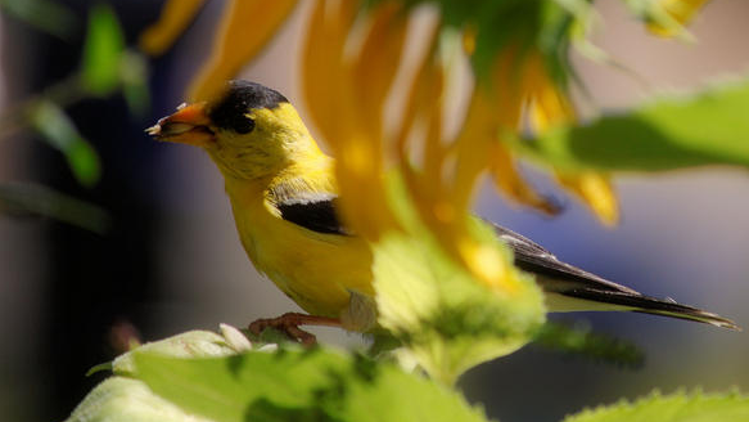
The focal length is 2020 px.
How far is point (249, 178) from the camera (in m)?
0.44
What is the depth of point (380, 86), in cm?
19.3
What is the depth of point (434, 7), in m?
0.19
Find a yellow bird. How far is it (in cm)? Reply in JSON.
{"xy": [316, 230], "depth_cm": 40.2}
